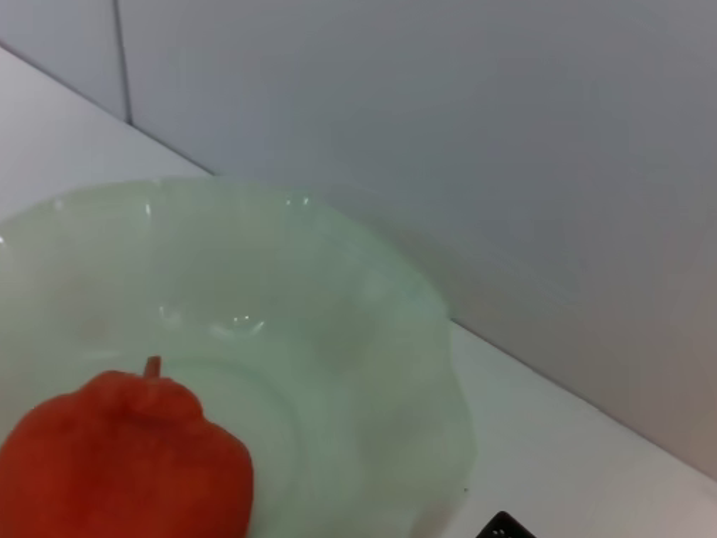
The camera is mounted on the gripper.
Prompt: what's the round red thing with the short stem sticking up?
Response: a red fruit or vegetable, possibly fake

Prompt: Please determine how far apart the pale green fruit plate located at column 348, row 366 and the spot located at column 119, row 490 are. Report lengths in m. Just the number.
Response: 0.128

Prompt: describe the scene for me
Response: A pale green dish with a wavy rim sits on a white surface, holding a red fruit-like object with a short stem. Behind it is a plain light grey vertical surface with a dark seam at the upper left. A small piece of something black pokes in at the bottom edge.

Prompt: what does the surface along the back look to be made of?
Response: It looks like smooth, pale panels with a dark seam between them, but the exact material isn't clear.

